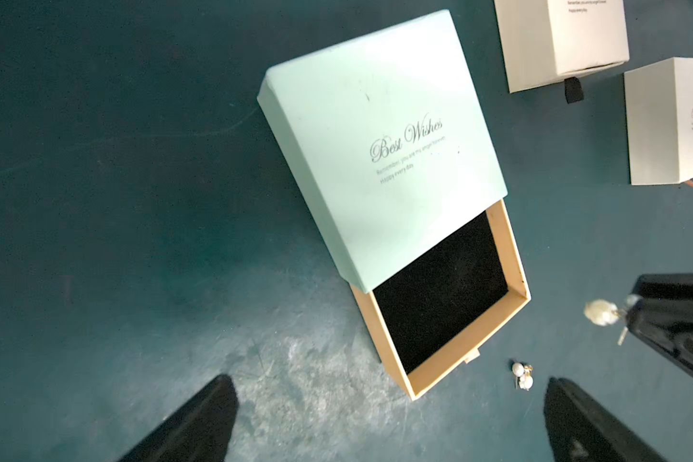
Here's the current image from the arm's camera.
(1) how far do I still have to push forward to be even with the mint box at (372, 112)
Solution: It's 7.1 centimetres.
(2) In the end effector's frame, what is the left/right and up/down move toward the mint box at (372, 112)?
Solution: You'd move 0.8 centimetres to the left and 6.5 centimetres up.
